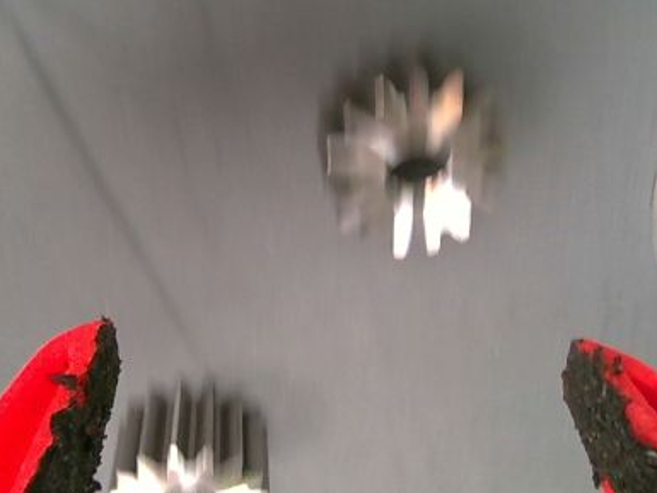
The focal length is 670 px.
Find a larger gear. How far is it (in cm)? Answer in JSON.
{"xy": [186, 480], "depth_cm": 20.7}
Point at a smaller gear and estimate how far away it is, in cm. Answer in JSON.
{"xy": [410, 159], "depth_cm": 18.2}
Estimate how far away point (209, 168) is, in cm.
18.0
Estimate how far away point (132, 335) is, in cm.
21.1
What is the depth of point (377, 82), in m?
0.169
